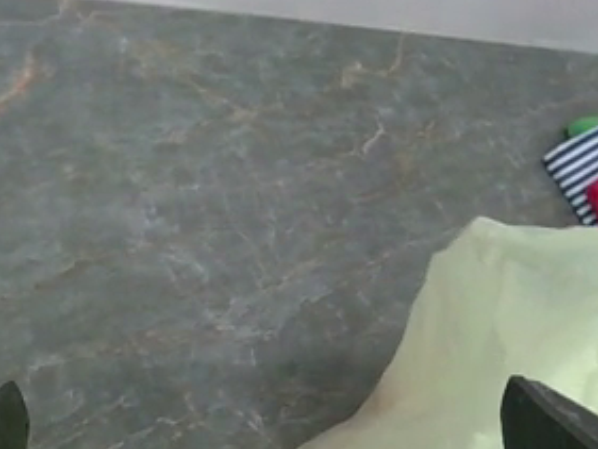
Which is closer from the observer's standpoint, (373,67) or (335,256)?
(335,256)

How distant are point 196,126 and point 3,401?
0.489 m

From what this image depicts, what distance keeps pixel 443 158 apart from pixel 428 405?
40.9cm

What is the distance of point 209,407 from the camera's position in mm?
507

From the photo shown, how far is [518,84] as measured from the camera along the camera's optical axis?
2.671 ft

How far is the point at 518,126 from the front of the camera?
0.783 metres

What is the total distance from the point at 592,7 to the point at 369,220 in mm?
357

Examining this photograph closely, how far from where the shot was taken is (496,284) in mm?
299

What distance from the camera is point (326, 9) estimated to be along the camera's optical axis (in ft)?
2.367

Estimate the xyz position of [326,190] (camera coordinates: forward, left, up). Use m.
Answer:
(0.638, -0.020, 0.025)

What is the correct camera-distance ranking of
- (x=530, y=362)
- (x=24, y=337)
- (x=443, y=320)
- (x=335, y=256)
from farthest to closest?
1. (x=335, y=256)
2. (x=24, y=337)
3. (x=443, y=320)
4. (x=530, y=362)

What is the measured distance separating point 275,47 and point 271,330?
9.89 inches

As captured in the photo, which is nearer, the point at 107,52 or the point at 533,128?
the point at 107,52

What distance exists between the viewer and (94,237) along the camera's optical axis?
0.530 metres

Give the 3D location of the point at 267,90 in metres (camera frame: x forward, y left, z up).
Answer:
(0.661, 0.025, 0.103)

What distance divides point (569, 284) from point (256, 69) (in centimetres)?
43.0

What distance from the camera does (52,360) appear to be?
478mm

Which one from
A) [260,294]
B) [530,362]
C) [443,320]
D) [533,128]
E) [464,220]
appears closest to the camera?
[530,362]

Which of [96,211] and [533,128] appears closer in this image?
[96,211]

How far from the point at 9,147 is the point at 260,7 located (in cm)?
25.6

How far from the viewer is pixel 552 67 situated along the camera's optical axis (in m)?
0.855

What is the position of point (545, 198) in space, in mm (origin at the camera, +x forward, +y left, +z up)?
(751, -218, 21)

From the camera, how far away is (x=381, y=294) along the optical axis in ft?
2.008
